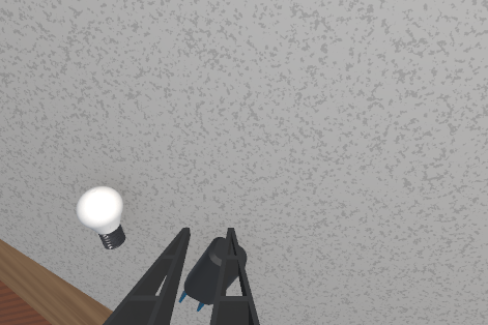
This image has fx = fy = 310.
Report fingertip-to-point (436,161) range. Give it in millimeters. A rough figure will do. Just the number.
101

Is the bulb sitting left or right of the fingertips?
left

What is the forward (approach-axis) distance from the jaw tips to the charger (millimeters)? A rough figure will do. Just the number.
19

